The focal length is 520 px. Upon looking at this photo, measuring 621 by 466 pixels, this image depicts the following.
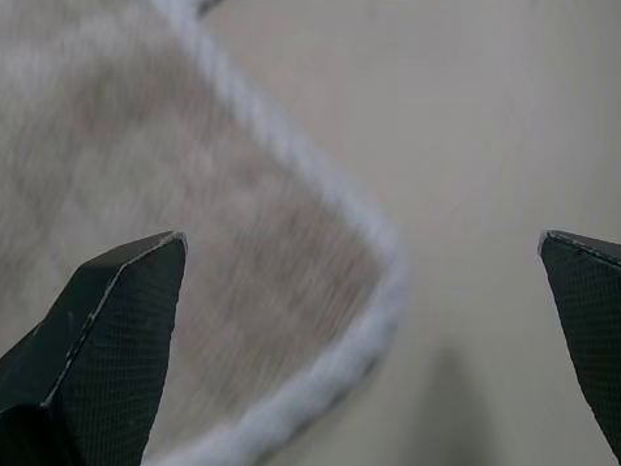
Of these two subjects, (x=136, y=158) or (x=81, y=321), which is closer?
(x=81, y=321)

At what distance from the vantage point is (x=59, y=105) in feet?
0.49

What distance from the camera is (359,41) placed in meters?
0.18

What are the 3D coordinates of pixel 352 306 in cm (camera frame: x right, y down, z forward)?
(1.0, 1.7, 12.2)

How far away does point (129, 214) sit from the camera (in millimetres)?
132

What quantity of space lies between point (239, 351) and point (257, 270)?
0.066ft

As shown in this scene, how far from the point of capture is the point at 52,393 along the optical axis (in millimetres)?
56

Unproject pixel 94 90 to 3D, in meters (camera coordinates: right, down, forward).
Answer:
(-0.066, -0.043, 0.154)

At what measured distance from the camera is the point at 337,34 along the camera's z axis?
0.588 ft

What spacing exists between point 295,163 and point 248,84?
0.122ft

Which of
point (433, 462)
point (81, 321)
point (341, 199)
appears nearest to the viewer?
point (81, 321)

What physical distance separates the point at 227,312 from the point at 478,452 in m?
0.06

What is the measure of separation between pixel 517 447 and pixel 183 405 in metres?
0.07

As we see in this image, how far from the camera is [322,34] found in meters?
0.18

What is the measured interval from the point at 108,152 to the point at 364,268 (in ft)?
0.26

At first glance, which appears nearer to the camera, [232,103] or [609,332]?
[609,332]

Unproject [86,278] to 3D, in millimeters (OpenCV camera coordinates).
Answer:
(-31, 6, 71)

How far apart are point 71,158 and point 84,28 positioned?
55 mm

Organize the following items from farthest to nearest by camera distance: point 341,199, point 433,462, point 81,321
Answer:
point 341,199 → point 433,462 → point 81,321

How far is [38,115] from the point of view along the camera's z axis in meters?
0.15

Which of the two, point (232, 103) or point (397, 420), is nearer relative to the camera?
point (397, 420)

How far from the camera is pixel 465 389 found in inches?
4.45

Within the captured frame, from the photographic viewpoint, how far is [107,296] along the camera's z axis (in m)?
0.07
